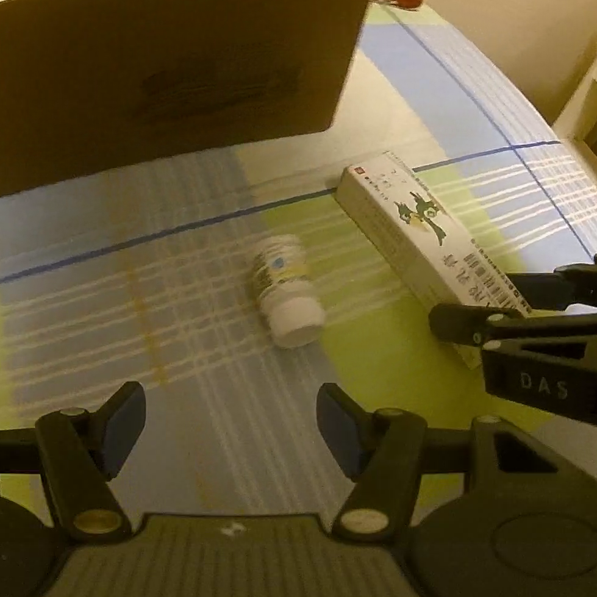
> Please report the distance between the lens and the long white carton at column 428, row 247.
Estimated at 21.1 centimetres.
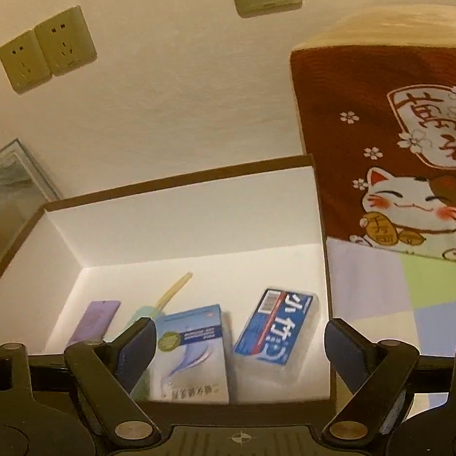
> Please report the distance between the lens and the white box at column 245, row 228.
Estimated at 41.1 centimetres.
